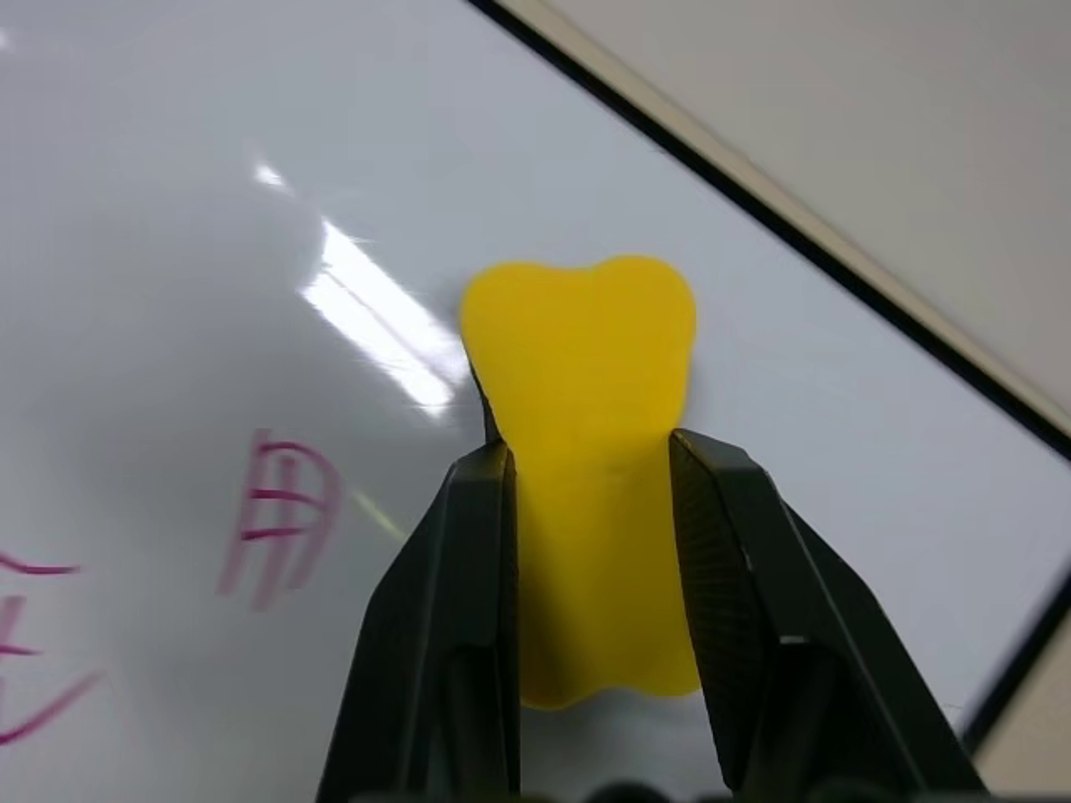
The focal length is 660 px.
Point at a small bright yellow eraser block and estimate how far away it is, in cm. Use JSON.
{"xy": [578, 352], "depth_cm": 10.1}
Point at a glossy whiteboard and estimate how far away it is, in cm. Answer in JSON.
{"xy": [198, 567], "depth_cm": 11.6}
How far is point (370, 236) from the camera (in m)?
0.13
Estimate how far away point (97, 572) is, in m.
0.12
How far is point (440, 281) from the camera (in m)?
0.13
